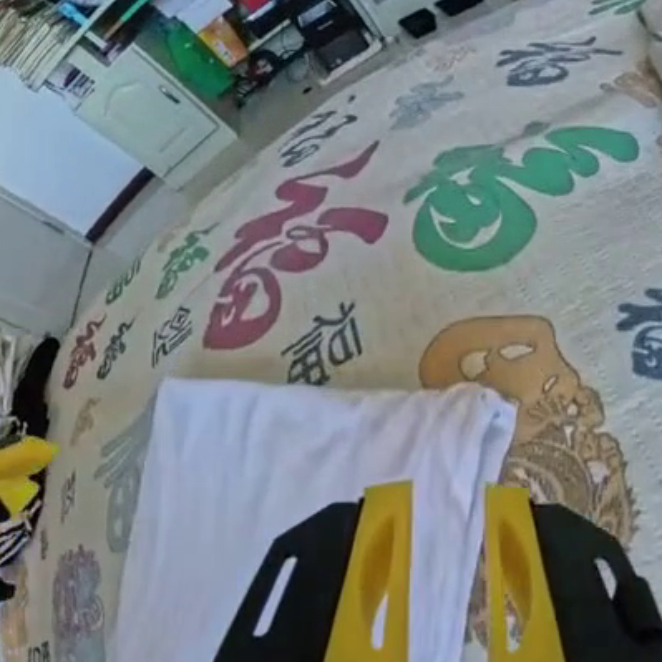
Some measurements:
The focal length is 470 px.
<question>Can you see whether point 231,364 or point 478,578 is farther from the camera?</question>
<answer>point 231,364</answer>
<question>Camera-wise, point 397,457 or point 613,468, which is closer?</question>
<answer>point 613,468</answer>
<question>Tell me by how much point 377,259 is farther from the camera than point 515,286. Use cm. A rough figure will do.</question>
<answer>8</answer>
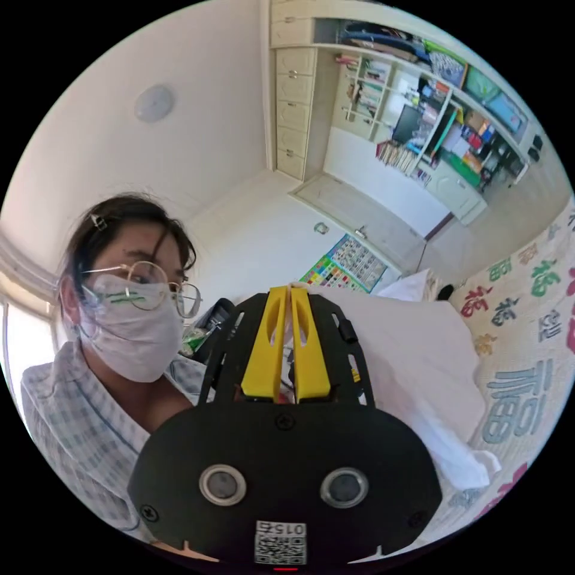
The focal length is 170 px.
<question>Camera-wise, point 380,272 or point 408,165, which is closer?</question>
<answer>point 408,165</answer>
